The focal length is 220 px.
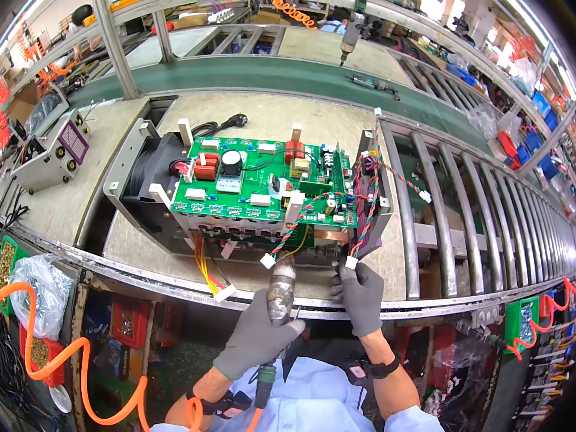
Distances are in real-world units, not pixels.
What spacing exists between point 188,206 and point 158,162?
0.270 feet

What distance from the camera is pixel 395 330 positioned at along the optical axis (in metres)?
1.094

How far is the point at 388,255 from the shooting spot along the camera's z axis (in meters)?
0.454

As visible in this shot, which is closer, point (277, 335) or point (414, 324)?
point (277, 335)

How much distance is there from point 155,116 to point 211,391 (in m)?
1.002

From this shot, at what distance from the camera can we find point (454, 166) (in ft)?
2.184

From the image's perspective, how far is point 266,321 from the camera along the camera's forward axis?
11.34 inches

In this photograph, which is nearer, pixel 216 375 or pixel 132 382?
pixel 216 375

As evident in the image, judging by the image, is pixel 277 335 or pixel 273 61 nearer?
pixel 277 335

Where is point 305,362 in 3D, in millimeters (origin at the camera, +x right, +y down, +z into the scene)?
(48, 361, 458)

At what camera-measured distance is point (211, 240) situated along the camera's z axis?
14.69 inches

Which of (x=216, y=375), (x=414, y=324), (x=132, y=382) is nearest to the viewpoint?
(x=216, y=375)

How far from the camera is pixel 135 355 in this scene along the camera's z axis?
0.575 meters

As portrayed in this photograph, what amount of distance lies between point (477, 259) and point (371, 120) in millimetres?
579

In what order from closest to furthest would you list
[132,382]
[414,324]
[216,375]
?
1. [216,375]
2. [132,382]
3. [414,324]

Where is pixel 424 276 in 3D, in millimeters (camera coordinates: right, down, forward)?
(760, 326, 1022)

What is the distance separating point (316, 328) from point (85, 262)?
73.9 cm

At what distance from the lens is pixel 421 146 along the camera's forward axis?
675 mm

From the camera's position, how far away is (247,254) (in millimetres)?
396

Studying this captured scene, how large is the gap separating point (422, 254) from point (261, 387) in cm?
107.0

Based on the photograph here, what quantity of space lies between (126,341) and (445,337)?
1.295 m

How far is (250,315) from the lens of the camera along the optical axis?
29.6 centimetres

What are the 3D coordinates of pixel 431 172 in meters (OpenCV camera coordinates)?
(0.479, -0.147, 0.615)
